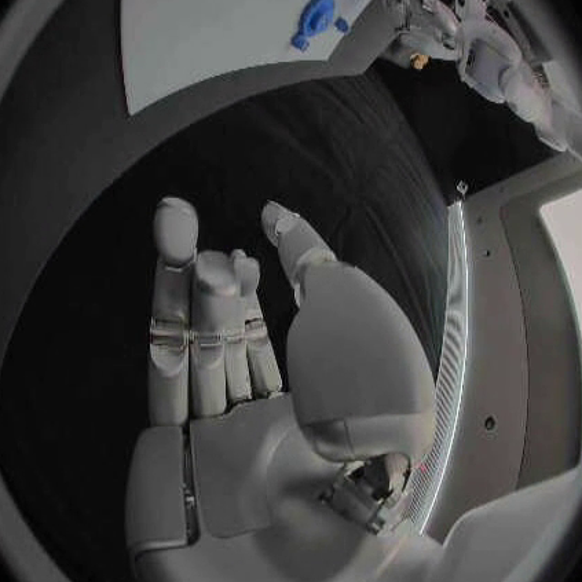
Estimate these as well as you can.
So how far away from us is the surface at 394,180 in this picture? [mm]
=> approximately 1180 millimeters
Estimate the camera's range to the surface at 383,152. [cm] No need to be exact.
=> approximately 117 centimeters
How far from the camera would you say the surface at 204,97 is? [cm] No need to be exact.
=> approximately 16 centimeters
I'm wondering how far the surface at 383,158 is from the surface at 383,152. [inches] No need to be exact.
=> approximately 3 inches
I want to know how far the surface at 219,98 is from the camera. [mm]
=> approximately 185 millimeters
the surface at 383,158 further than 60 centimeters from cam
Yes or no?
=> yes
